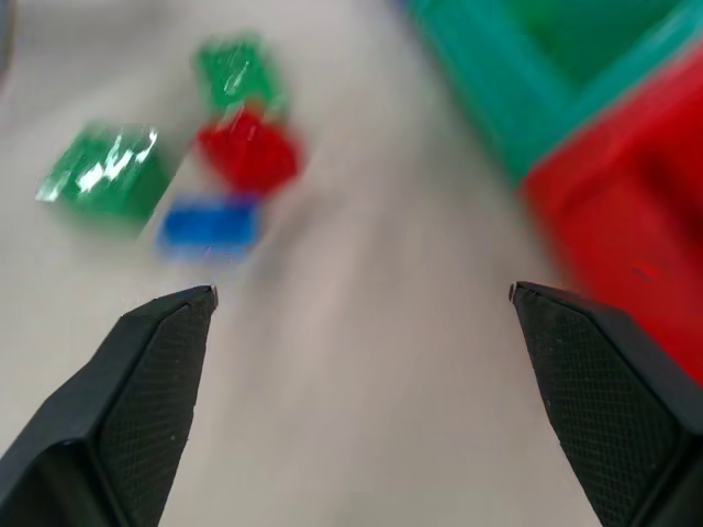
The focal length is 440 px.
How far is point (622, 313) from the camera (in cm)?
7.5
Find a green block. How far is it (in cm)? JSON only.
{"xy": [235, 68], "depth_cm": 19.7}
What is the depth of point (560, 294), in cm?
8.8
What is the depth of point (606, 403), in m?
0.068
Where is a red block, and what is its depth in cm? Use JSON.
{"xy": [249, 150], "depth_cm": 16.6}
